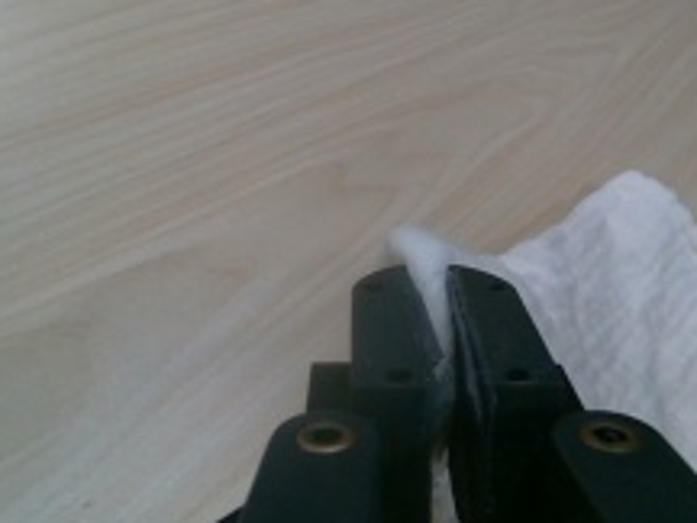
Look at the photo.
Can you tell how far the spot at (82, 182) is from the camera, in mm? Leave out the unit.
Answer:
235
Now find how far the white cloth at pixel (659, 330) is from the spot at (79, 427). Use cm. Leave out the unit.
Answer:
21.3
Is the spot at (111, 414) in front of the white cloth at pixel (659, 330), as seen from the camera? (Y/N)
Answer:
Y
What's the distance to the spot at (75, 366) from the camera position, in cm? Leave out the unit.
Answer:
19.6
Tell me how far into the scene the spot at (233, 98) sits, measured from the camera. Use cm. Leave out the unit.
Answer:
28.6
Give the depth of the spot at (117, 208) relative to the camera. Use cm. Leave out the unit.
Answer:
23.3
